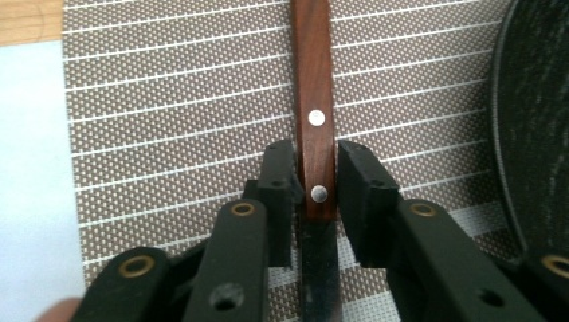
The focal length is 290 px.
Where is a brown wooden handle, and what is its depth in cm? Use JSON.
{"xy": [310, 156], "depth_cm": 9.5}
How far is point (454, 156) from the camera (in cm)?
11.8
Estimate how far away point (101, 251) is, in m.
0.10
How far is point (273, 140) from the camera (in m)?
0.11
